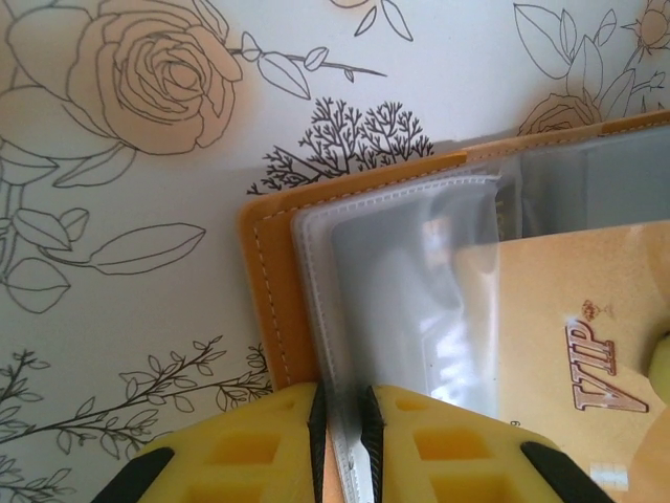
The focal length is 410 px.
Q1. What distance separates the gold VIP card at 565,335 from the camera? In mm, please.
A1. approximately 102 mm

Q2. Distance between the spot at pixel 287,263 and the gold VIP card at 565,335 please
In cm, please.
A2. approximately 7.3 cm

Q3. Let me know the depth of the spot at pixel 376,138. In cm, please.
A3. approximately 9.2 cm

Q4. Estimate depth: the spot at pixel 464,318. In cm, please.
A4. approximately 10.4 cm

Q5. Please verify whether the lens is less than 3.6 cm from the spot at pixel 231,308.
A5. no

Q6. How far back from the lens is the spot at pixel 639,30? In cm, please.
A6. approximately 12.1 cm

